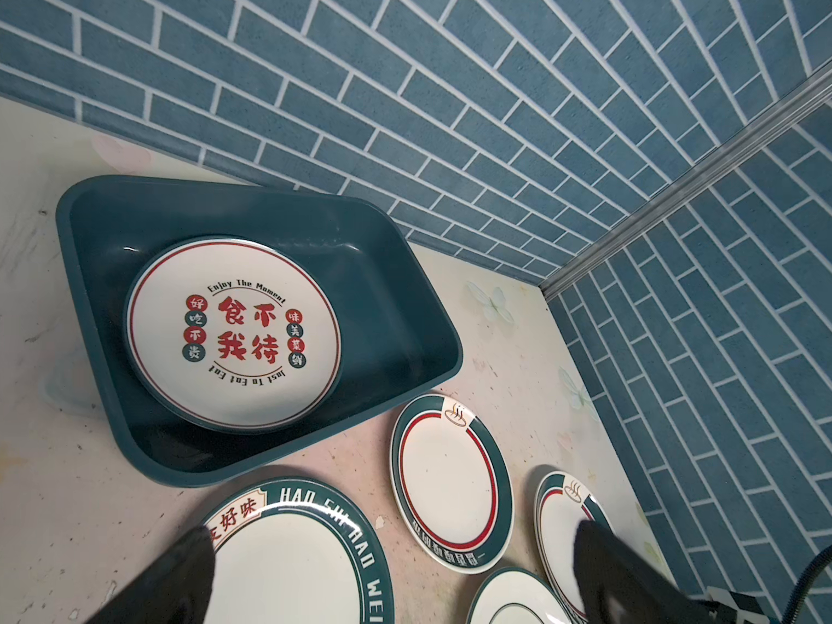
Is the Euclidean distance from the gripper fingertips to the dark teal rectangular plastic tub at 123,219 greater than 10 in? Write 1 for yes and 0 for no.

1

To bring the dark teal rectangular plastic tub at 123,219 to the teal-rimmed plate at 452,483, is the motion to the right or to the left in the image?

right

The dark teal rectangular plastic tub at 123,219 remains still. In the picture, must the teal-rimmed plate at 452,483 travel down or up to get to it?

up

